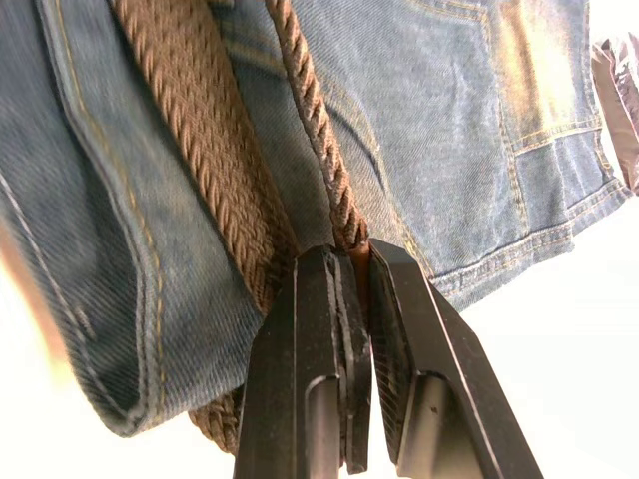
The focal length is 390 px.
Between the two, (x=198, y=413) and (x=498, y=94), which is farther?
(x=498, y=94)

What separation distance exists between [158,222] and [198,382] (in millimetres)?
35

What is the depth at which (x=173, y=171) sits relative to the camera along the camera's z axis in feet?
0.301

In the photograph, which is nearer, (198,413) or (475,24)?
(198,413)

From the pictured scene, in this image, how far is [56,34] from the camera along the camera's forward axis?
0.259ft

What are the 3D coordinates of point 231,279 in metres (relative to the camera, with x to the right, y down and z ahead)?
(-0.020, 0.010, 0.090)

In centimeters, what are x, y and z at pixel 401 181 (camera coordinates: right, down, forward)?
(3.2, -2.2, 15.5)

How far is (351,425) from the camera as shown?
0.065 m

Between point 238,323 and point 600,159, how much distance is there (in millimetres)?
353

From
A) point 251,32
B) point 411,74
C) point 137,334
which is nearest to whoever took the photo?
point 137,334

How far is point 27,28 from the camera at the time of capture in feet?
0.253

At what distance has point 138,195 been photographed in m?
0.084

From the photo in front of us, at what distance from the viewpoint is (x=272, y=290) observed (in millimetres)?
92

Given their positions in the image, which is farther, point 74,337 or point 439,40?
point 439,40

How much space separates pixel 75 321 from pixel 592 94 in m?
0.400

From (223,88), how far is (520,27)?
225 millimetres

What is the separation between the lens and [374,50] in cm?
15.2

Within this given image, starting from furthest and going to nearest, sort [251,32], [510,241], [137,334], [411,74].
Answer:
[510,241]
[411,74]
[251,32]
[137,334]

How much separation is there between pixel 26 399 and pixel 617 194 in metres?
0.410

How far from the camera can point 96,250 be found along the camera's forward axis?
0.078 m

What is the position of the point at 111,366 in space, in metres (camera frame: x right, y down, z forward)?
(-0.040, 0.025, 0.076)

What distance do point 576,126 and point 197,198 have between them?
1.030 feet

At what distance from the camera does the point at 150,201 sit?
0.280 ft
